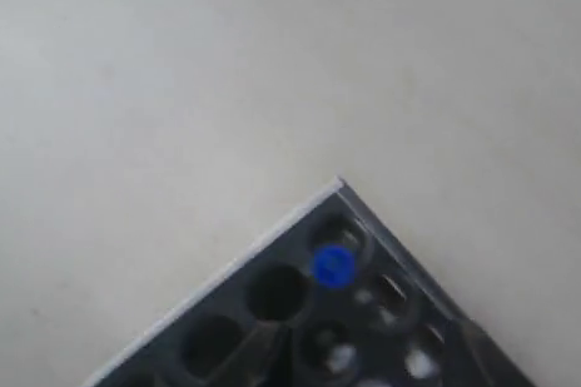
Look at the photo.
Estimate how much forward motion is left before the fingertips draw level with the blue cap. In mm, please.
49 millimetres forward.

